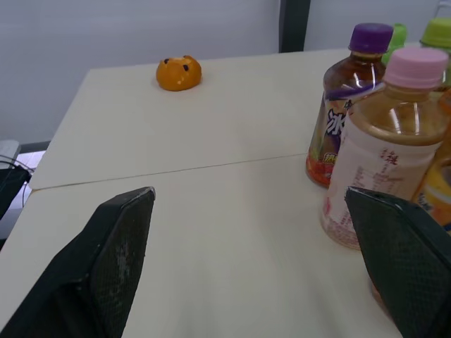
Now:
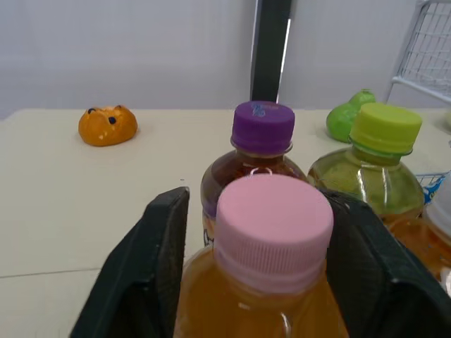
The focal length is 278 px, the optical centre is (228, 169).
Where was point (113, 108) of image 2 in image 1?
[181, 58]
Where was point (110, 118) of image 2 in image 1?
[184, 66]
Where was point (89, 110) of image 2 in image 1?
[165, 61]
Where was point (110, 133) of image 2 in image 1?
[186, 78]
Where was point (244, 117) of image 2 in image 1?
[366, 30]
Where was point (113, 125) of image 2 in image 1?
[187, 72]
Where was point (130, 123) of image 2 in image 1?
[197, 70]
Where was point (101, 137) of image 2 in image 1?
[179, 82]
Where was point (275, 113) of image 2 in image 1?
[381, 26]
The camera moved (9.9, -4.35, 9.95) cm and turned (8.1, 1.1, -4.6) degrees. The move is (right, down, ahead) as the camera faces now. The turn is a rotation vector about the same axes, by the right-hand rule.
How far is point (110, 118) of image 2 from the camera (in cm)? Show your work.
In image 1: (184, 66)
Lens distortion: small
Without the rotation = (184, 66) rotated by (-8.1, -1.1, 4.6) degrees = (187, 105)
Parallax in x = 187 − 110 = 77 px
Pixels from centre = 187 − 228 = -41 px
Depth = (focal length × move right − pixels from centre × move ahead) ÷ parallax = (278 × 9.9 − (-41) × 9.95) ÷ 77 = (2752.2 − (-407.95)) ÷ 77 = 3160.15 ÷ 77 = 41.0 cm
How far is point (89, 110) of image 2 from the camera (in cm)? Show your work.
In image 1: (165, 61)
Lens distortion: small
Without the rotation = (165, 61) rotated by (-8.1, -1.1, 4.6) degrees = (169, 99)
Parallax in x = 169 − 89 = 80 px
Pixels from centre = 169 − 228 = -59 px
Depth = (focal length × move right − pixels from centre × move ahead) ÷ parallax = (278 × 9.9 − (-59) × 9.95) ÷ 80 = (2752.2 − (-587.05)) ÷ 80 = 3339.25 ÷ 80 = 41.7 cm
